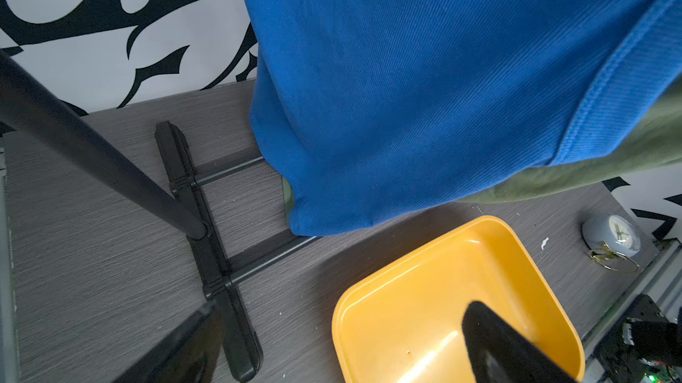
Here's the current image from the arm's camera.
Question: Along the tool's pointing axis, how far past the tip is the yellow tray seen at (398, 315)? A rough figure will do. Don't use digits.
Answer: twenty centimetres

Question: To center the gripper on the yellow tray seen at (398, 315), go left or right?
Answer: right

